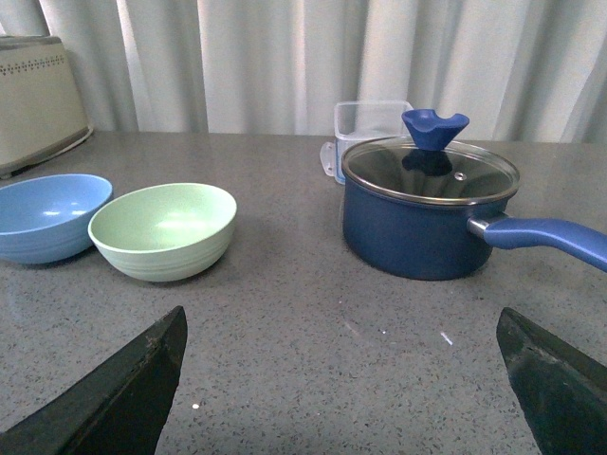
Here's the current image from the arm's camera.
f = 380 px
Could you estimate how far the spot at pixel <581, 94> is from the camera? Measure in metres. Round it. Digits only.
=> 0.68
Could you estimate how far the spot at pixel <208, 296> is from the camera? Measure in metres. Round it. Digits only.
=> 0.35
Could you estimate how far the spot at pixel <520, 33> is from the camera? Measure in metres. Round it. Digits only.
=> 0.64
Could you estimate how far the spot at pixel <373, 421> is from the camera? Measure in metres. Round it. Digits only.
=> 0.24
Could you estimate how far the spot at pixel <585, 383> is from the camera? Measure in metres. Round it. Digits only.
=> 0.07
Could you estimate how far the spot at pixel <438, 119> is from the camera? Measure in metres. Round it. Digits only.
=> 0.37
